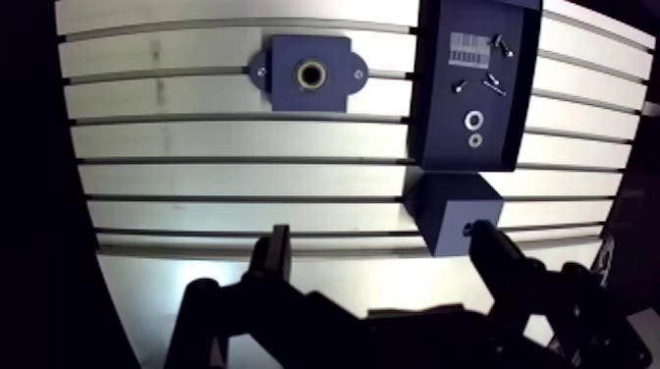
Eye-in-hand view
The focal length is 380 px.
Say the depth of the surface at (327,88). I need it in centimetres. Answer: About 35.7 cm
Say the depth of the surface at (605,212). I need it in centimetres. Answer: About 49.7 cm
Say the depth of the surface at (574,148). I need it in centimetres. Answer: About 43.7 cm
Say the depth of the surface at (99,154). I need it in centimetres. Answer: About 39.2 cm
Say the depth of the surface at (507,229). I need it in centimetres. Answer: About 49.4 cm
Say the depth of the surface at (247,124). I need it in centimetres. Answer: About 39.3 cm
